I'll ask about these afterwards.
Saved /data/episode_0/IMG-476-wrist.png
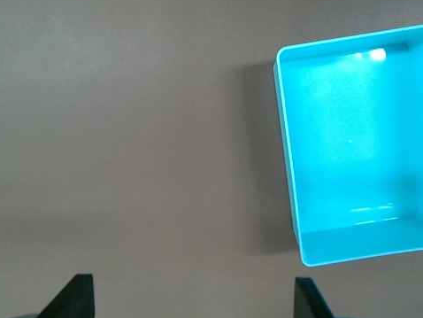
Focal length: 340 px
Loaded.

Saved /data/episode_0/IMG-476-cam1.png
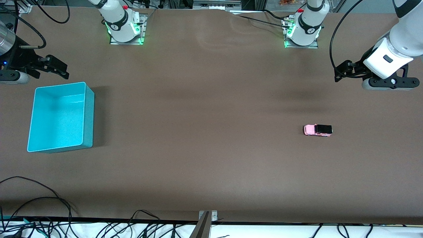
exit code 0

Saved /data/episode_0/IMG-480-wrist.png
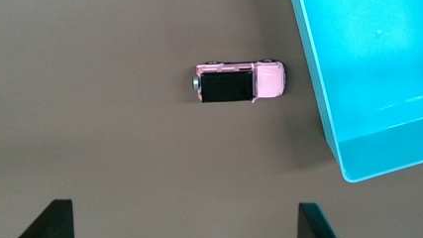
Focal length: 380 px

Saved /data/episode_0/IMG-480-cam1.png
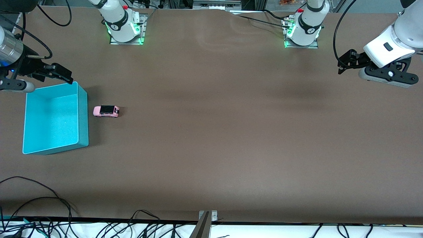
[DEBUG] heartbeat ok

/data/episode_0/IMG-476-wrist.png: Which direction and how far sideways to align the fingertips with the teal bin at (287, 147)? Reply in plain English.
Compared with the fingertips, the teal bin at (287, 147) sits off to the side by 11.5cm to the right.

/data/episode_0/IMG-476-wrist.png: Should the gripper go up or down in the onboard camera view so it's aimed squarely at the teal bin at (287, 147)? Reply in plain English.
In my own camera frame, to point at the teal bin at (287, 147) I have to go up.

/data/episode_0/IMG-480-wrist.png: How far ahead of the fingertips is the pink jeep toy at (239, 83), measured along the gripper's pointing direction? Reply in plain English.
Measured along the approach axis, the fingertips are short of the pink jeep toy at (239, 83) by 36.8cm.

